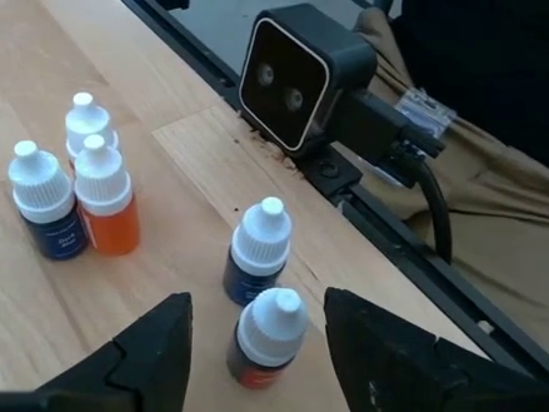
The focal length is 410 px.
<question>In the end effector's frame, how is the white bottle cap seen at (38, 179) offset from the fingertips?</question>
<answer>It's 2.4 inches to the left, 1.2 inches up and 0.7 inches forward in the gripper's frame.</answer>
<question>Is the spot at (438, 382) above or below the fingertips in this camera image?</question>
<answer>The spot at (438, 382) appears below the fingertips in the camera image.</answer>
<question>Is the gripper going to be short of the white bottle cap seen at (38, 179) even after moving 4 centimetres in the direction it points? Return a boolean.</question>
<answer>False</answer>
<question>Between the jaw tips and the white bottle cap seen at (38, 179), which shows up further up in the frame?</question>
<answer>In the frame, the white bottle cap seen at (38, 179) appears further up.</answer>
